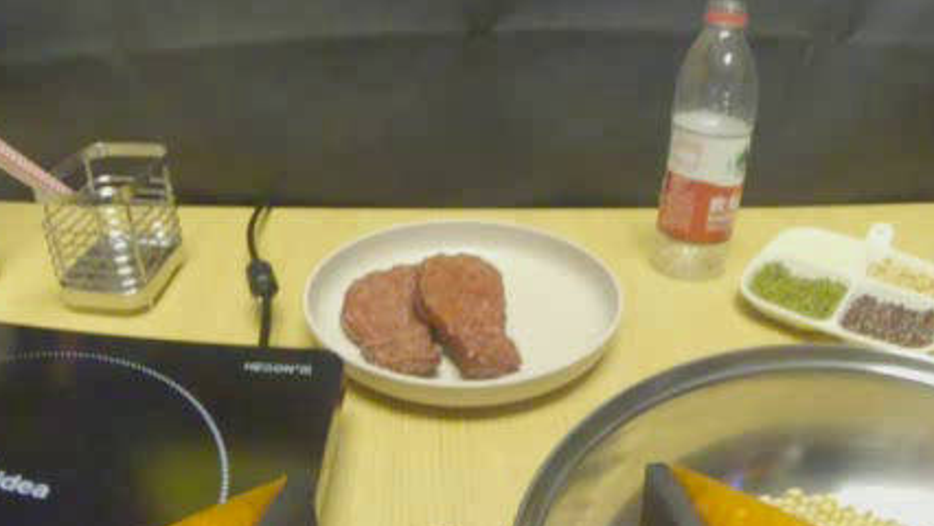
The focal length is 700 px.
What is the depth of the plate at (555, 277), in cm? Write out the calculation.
Real size ≈ 21.0 cm
Opposite edges: (305, 313), (621, 313)
Apparent size = 621 − 305 = 316 px
Depth = focal length × real size / apparent size = 700 × 21.0 / 316 = 46.5 cm
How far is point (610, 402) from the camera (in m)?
0.268
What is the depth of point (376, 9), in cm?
59.1
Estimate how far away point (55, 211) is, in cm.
44.2
